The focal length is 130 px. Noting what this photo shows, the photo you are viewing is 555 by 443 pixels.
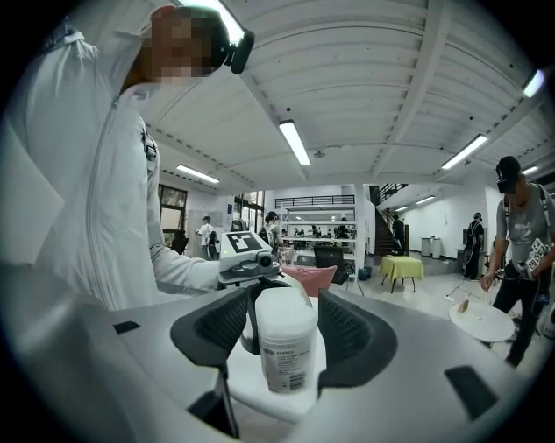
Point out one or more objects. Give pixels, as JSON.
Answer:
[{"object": "container", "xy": [284, 342]}]

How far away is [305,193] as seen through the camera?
237.99 inches

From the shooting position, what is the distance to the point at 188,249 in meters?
4.410

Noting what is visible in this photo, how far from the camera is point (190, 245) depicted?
4365 millimetres

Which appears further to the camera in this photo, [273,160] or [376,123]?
[273,160]

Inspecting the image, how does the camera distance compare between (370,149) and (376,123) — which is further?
(370,149)

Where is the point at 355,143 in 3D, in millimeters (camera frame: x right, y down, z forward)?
(1579, -1610, 2243)

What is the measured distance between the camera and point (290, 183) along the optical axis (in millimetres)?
4457

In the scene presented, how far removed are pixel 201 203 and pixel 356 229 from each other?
5.690m

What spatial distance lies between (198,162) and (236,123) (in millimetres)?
1649

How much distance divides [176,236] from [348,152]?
429.3 centimetres

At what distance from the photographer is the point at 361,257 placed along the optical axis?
3.227m

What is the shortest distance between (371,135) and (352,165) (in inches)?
47.84

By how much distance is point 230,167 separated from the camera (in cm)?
361.4

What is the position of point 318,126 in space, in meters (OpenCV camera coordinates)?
(0.712, -1.671, 1.982)

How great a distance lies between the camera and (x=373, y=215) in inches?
186.27

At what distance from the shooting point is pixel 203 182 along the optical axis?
4.670 m

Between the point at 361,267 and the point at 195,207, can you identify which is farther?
the point at 195,207
